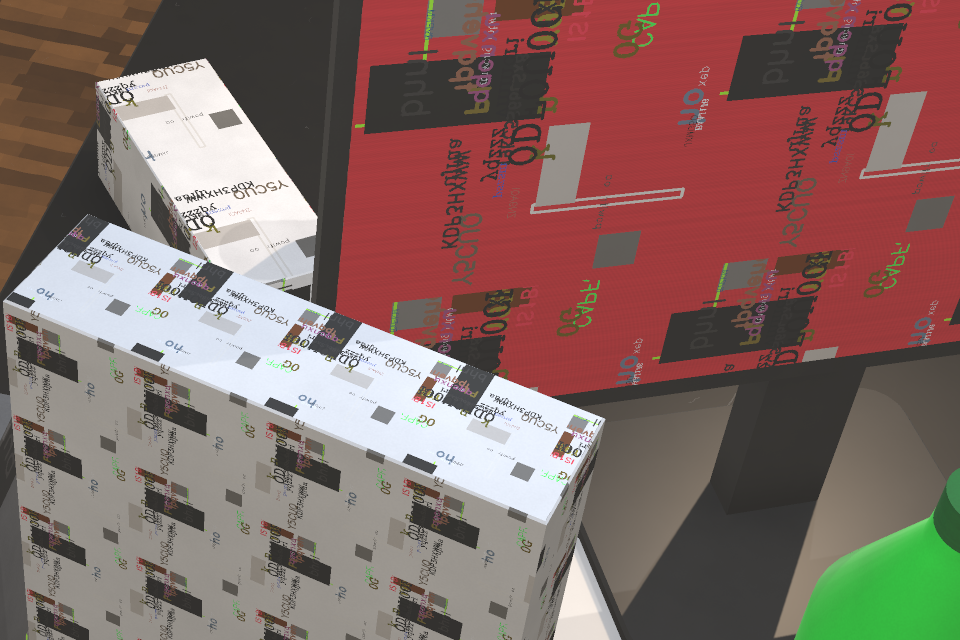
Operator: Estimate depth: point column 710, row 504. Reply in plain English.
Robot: Depth: 40.7 inches.
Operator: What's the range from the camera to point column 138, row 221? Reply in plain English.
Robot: About 44.7 inches from the camera.
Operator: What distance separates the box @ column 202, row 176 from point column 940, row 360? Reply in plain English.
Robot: My estimate is 18.1 inches.
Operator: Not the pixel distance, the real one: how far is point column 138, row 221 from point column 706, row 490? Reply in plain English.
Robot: 14.8 inches or so.
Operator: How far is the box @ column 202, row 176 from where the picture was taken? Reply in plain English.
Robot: The box @ column 202, row 176 sits about 42.7 inches away.
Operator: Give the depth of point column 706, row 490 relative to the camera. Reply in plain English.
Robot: About 40.9 inches from the camera.
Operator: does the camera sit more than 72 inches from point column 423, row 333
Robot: no
